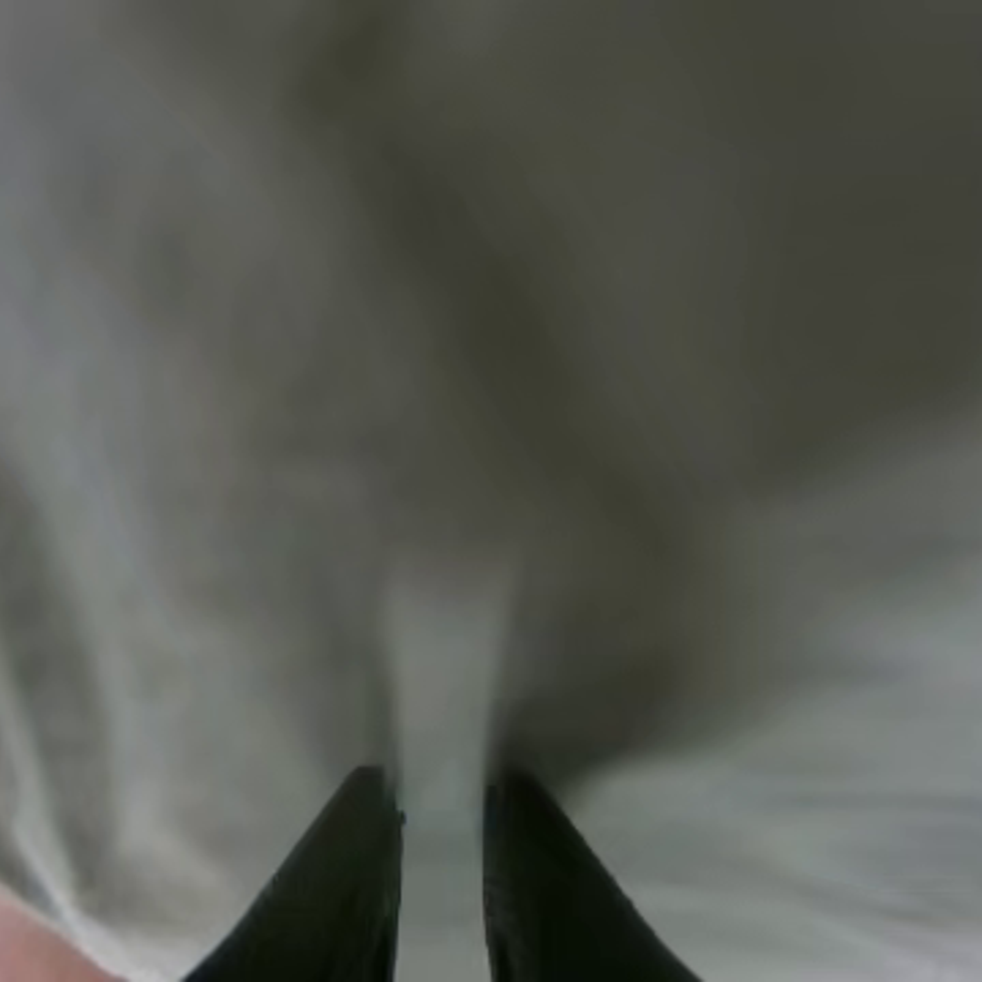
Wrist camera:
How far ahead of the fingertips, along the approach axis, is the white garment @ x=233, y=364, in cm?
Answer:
2.4 centimetres forward.
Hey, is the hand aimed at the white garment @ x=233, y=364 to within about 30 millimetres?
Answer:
no
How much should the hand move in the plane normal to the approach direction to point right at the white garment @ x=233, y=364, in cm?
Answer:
2.3 centimetres left / 4.2 centimetres up.
